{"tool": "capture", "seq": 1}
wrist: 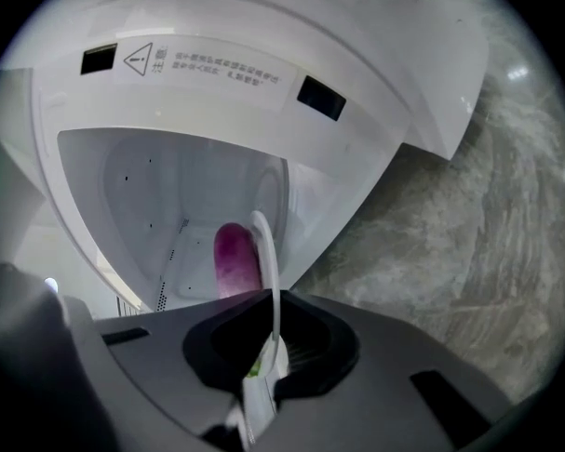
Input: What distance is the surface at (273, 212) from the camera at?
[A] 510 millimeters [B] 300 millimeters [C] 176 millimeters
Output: [C]
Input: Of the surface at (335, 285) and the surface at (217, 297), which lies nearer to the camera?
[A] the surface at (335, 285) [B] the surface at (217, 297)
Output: [A]
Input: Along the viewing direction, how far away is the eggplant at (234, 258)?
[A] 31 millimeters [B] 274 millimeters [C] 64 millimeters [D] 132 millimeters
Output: [D]
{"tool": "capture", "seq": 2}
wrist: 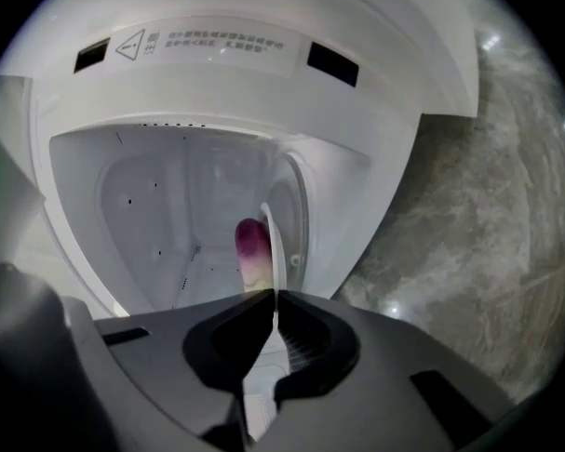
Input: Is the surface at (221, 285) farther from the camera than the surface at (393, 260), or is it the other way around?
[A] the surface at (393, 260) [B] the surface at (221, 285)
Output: [B]
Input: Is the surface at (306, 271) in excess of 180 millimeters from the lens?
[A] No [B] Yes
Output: [A]
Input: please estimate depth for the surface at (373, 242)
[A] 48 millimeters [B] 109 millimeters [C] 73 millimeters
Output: [B]
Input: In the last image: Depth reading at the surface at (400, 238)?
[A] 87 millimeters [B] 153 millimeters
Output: [A]
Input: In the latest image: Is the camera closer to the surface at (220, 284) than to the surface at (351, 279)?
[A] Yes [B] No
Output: [B]
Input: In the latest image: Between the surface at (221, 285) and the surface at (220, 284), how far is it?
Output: 3 millimeters.
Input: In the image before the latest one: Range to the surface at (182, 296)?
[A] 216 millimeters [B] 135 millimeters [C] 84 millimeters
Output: [A]
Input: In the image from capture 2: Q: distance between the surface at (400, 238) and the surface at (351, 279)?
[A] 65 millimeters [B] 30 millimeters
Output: [A]
